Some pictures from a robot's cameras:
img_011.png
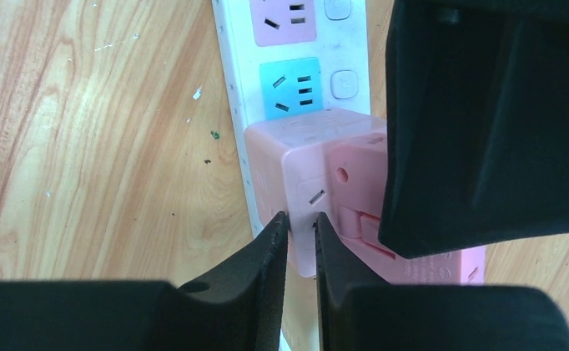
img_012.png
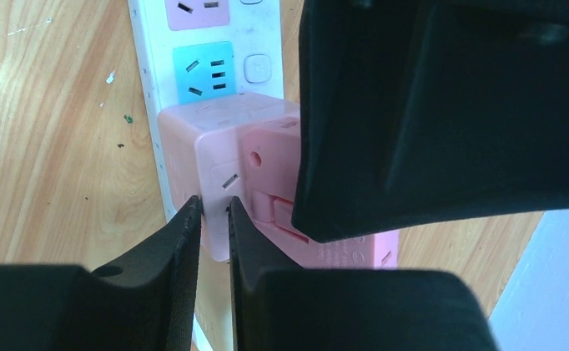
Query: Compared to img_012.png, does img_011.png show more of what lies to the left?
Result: yes
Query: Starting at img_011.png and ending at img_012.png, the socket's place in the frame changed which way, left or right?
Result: left
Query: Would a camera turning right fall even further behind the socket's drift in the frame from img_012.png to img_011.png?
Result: no
